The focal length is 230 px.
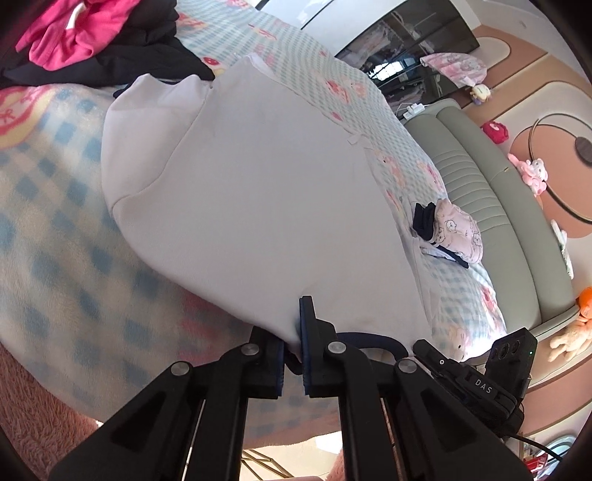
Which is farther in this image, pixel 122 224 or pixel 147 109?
pixel 147 109

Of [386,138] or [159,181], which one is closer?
[159,181]

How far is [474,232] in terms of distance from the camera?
0.466 m

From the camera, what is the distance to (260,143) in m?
0.211

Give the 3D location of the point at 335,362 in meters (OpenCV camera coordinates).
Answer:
(0.016, 0.042, 0.074)

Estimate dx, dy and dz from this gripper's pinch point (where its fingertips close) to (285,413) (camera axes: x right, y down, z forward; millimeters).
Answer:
(-3, 95, 12)

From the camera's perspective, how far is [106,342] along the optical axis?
0.078 metres

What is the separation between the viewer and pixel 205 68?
224 millimetres

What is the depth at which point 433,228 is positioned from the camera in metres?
0.467

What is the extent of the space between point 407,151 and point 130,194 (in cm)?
93.1

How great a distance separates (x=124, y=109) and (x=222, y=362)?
0.155 meters

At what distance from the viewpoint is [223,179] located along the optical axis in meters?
0.146

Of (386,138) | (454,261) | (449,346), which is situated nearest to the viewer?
(449,346)

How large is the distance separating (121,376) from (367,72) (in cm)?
244.5

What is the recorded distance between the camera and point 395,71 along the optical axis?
1525 mm

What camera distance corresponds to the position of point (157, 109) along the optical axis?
0.114 m

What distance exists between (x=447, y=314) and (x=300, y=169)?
39.5 cm

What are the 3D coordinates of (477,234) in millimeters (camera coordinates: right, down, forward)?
(504, -29, 460)

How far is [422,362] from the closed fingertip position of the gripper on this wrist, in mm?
173

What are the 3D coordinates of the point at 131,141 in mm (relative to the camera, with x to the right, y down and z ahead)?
(-91, -60, 98)

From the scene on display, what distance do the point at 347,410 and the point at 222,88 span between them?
0.309 meters

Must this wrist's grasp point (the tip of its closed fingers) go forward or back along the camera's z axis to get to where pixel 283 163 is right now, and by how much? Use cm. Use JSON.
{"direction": "forward", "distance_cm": 9.0}

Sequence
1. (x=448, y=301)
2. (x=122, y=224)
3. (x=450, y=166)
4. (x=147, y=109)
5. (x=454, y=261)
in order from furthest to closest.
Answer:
(x=450, y=166) > (x=454, y=261) > (x=448, y=301) > (x=147, y=109) > (x=122, y=224)

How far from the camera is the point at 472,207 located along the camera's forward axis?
0.789 metres

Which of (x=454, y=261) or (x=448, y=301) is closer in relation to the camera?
(x=448, y=301)

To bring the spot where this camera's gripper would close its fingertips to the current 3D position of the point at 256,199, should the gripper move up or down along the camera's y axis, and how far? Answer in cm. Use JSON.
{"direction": "up", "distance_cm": 6.8}

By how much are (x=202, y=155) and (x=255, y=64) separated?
35.3 centimetres
